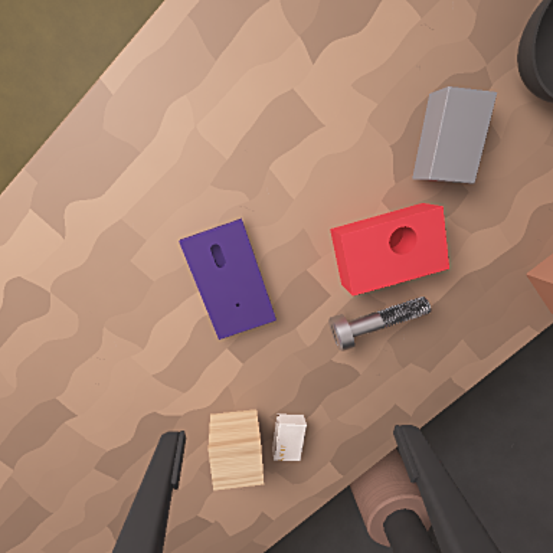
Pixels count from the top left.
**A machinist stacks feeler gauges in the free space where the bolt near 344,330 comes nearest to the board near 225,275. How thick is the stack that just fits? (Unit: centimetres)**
5.6 cm.

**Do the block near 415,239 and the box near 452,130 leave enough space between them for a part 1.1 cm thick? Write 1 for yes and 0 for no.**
1

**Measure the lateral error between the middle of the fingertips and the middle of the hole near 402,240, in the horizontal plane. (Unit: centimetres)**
14.7 cm.

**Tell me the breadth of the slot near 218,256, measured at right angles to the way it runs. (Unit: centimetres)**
1.0 cm.

